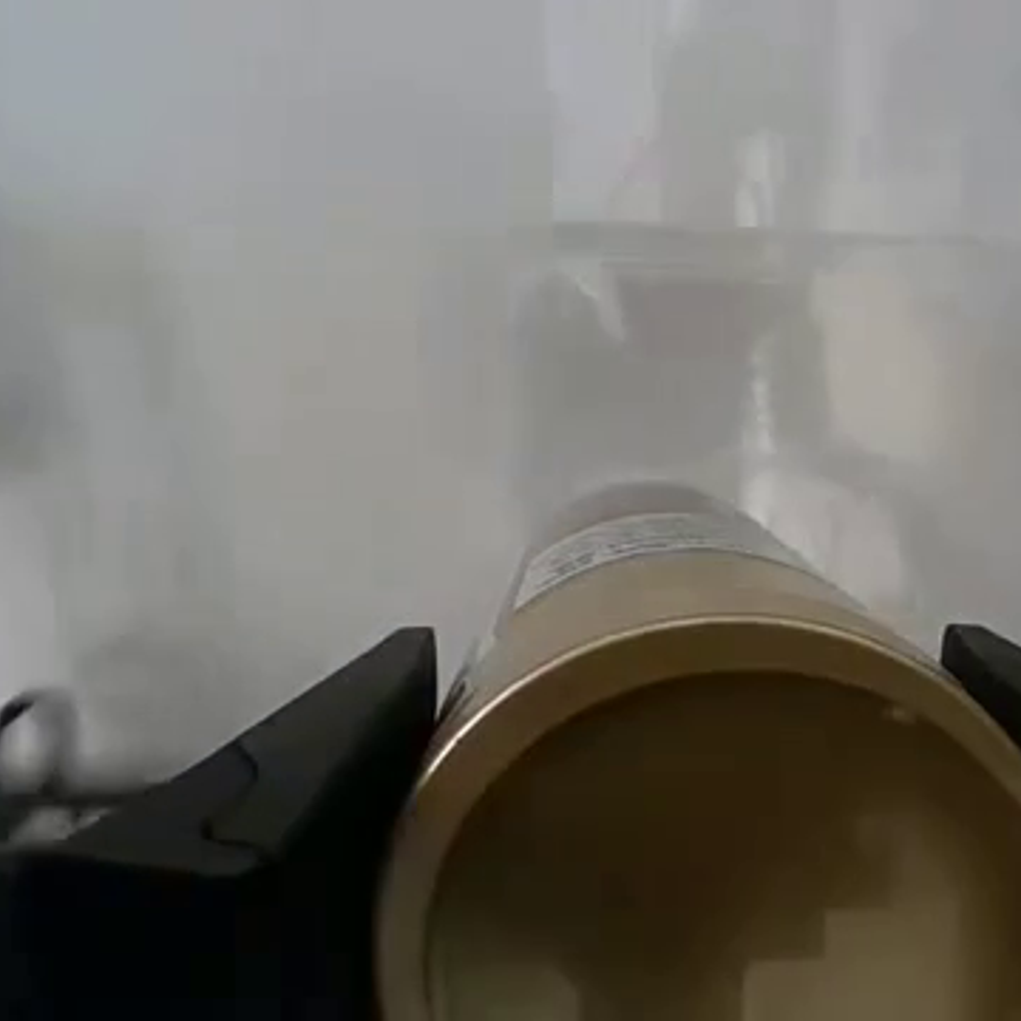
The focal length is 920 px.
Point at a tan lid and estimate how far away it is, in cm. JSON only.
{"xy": [727, 855], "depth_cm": 7.4}
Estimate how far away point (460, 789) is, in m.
0.071
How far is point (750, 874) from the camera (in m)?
0.075
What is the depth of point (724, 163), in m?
0.293
